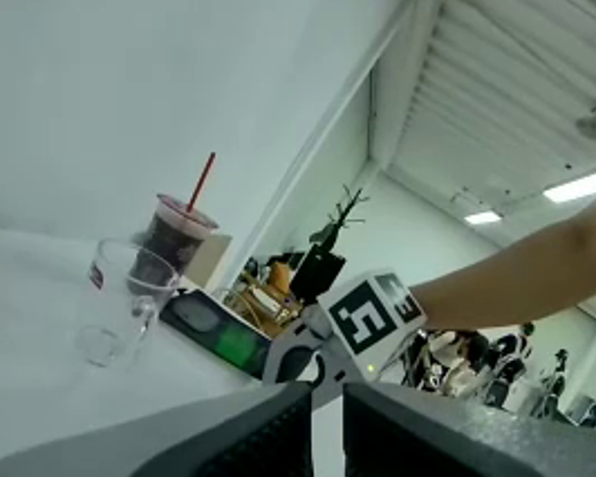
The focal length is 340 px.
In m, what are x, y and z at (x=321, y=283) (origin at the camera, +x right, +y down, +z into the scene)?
(0.236, 0.460, 3.442)

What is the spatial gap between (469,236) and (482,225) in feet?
0.850

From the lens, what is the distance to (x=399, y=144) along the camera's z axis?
4.471 m

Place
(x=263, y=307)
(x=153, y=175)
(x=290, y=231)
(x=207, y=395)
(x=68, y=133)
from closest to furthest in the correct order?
(x=207, y=395) < (x=68, y=133) < (x=153, y=175) < (x=263, y=307) < (x=290, y=231)

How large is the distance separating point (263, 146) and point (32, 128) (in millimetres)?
894

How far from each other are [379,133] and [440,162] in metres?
0.930

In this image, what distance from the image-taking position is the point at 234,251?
1.696m

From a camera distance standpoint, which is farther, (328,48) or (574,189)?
(574,189)

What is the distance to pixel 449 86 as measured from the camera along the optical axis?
2661 millimetres

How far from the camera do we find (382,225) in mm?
4688

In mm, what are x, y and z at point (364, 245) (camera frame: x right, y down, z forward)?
(919, 98, 4667)

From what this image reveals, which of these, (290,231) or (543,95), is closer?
(543,95)

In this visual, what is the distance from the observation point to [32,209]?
0.530 metres

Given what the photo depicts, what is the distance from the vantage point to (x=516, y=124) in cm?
251.7

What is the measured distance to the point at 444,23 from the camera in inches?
79.04

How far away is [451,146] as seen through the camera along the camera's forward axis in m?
3.653

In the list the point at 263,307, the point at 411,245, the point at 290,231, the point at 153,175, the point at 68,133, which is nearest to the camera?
the point at 68,133

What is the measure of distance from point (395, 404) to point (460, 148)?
13.448 ft

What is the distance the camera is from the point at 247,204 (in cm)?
150.2

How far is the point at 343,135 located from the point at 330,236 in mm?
999

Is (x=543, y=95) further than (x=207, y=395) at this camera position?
Yes

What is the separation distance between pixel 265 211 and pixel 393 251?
327.0 centimetres

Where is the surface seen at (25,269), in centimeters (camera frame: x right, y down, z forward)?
(-31.2, 3.9, 34.0)
